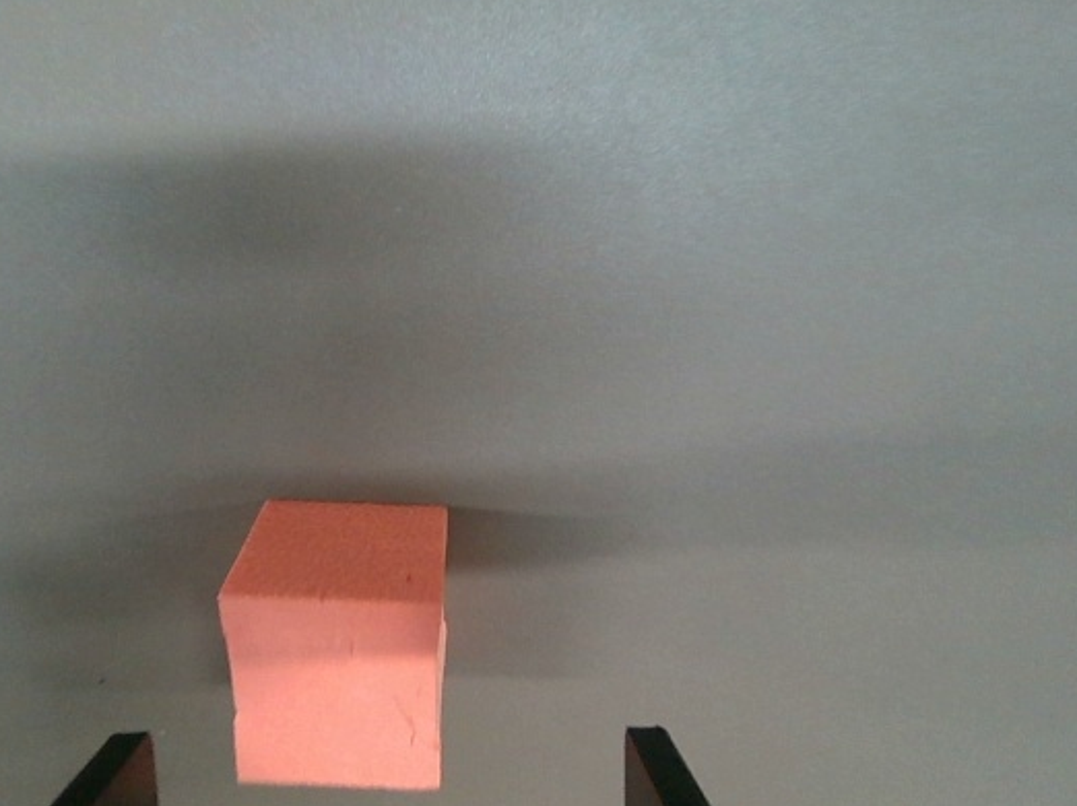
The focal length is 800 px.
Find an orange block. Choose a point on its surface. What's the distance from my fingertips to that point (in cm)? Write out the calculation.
Where the fingertips would meet: at (392, 745), depth ≈ 16.4 cm
Orange block: at (335, 642), depth ≈ 21.8 cm
Ahead = object depth - fingertip depth = 21.8 - 16.4 = 5.4 cm
Right of the fingertips ≈ -1.9 cm
Down from the fingertips ≈ -0.9 cm
Straight-line distance = √(ahead² + right² + down²) = √(5.4² + (-1.9)² + (-0.9)²) = 5.8 cm
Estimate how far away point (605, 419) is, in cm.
25.4
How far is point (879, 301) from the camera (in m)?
0.237
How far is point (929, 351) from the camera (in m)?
0.242
